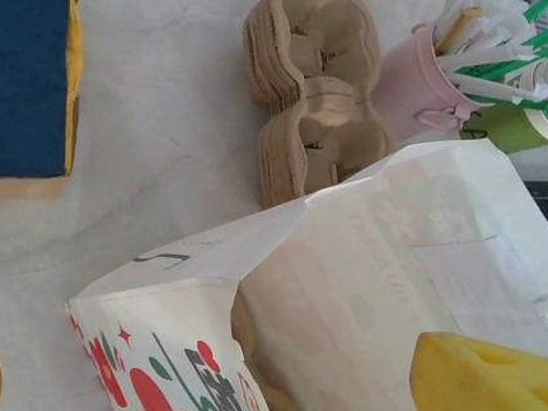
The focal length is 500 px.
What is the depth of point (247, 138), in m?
0.459
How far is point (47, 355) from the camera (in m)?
0.339
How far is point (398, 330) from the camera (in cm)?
25.3
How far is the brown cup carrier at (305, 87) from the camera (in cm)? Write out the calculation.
Actual span ~ 10.7 cm
Opposite edges: (251, 94), (376, 79)
Span in the image = sqrt((376 - 251)**2 + (94 - 79)**2) = 126 px
Distance from the camera = focal length * actual span / span in the image = 500 * 10.7 / 126 = 42.5 cm
